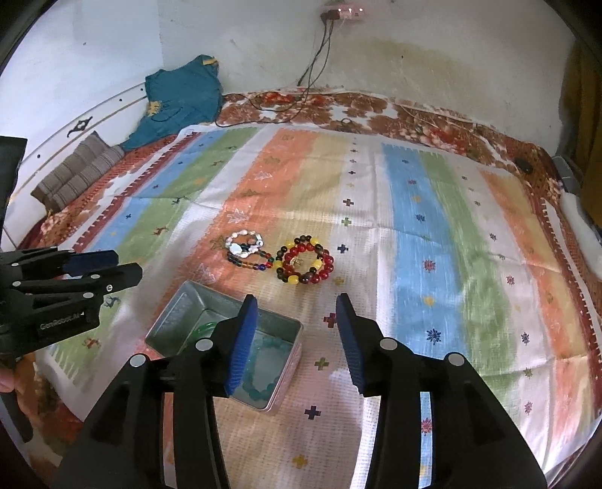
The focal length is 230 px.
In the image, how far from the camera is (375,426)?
0.18 metres

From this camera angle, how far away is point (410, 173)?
49.7cm

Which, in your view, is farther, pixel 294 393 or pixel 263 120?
pixel 263 120

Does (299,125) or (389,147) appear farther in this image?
(299,125)

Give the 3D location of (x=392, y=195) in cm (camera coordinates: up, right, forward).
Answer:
(10.3, 18.5, 43.1)

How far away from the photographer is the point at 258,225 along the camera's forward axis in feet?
1.26

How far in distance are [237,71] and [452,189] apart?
1.04 meters

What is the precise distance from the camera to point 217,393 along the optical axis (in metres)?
0.06

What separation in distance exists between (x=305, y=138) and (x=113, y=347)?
2.134 feet

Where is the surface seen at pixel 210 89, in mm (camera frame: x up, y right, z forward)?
(720, -412, 824)

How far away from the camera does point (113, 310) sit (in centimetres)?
25.7

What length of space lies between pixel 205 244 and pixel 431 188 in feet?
1.59

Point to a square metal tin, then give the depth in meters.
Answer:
(177, 309), 0.222 meters

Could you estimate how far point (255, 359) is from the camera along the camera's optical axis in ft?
0.77

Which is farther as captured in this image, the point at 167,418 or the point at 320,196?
the point at 320,196

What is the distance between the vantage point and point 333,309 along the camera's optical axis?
27.7 centimetres

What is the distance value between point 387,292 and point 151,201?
0.50 metres

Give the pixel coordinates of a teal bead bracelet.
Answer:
(263, 388)

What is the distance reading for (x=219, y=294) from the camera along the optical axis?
0.748 feet
